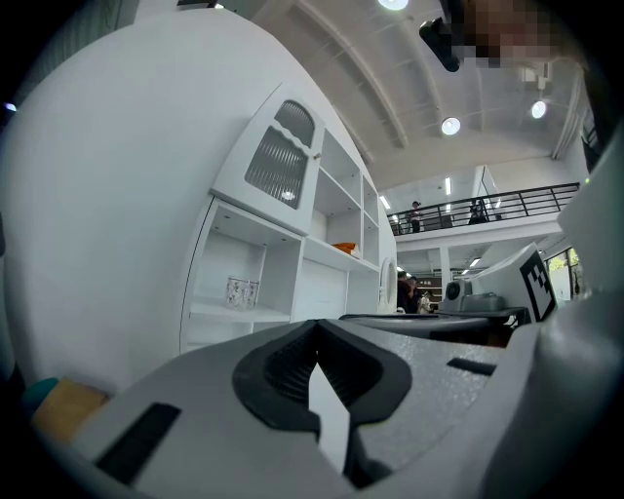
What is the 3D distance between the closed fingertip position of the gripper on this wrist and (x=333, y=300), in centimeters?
88.9

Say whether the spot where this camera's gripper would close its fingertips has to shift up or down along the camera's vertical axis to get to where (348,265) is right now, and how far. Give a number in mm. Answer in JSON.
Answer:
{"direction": "down", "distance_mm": 50}

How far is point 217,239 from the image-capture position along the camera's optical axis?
0.486 m

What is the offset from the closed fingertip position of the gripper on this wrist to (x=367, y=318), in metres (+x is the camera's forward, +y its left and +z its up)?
(-0.018, -0.029, 0.005)

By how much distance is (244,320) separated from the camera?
30.8 cm

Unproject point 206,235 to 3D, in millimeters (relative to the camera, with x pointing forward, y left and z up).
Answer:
(268, 225, 26)

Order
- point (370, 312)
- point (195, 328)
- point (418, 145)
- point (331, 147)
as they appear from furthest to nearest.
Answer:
point (418, 145) → point (370, 312) → point (331, 147) → point (195, 328)

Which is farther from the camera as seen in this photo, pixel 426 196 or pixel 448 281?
pixel 426 196

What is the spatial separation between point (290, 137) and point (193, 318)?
0.596 metres

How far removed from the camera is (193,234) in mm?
248

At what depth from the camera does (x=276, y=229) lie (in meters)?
0.402

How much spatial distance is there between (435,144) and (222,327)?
5.656 meters

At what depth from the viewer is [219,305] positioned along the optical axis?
354 mm

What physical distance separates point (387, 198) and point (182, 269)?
5.171m

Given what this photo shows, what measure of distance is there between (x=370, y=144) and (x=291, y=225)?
4975 mm

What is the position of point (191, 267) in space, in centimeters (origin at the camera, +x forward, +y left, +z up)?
(24.0, 24.0, -3.9)

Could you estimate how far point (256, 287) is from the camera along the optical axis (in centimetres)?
40.2

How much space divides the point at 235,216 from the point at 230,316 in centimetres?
23.9

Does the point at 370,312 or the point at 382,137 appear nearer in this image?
the point at 370,312

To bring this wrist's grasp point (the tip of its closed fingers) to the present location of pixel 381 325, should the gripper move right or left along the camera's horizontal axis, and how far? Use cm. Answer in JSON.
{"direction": "right", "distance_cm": 3.5}

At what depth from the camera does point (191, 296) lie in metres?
0.234

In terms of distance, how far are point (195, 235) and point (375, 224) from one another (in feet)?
3.302

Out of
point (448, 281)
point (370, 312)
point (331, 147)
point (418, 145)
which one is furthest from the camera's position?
point (418, 145)

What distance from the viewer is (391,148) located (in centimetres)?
379.5

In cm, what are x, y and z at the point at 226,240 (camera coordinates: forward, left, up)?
(51.0, 33.0, 2.9)

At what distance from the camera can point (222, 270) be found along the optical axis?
0.489 metres

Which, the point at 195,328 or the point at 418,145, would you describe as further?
the point at 418,145
